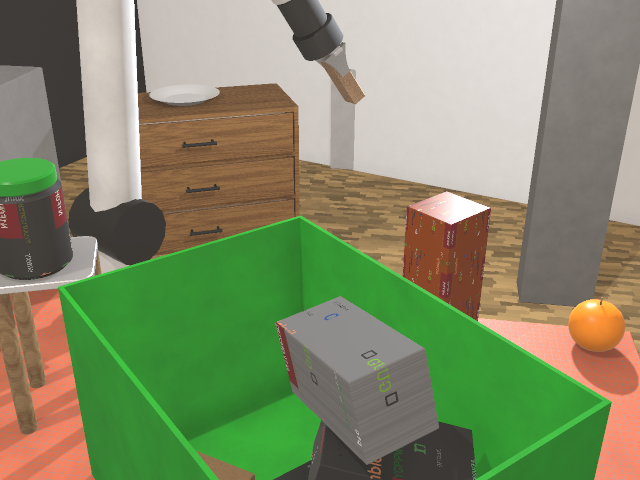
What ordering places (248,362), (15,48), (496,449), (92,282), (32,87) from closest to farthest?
1. (496,449)
2. (92,282)
3. (248,362)
4. (32,87)
5. (15,48)

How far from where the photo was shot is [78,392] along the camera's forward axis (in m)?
0.690

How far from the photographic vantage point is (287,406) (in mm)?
832

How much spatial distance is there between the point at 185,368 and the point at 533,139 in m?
2.982

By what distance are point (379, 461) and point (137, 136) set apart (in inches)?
21.33

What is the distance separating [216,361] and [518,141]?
2.962 m

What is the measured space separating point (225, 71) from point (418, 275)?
3467 millimetres

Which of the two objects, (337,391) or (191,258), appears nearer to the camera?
(337,391)

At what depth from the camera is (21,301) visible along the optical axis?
32.02 inches

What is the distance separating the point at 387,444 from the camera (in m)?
0.512

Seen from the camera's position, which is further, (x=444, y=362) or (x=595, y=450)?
(x=444, y=362)

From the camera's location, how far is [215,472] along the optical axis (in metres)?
0.708

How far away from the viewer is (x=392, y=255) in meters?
3.094

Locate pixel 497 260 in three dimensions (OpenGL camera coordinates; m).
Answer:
(0.744, -0.086, -3.056)

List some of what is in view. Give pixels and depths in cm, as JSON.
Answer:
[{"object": "box", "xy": [345, 84], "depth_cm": 124.5}]

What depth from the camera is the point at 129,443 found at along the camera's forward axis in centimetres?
57.9

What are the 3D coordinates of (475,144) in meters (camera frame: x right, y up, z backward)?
(0.766, 0.470, -3.591)

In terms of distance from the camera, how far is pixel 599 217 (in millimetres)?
2555
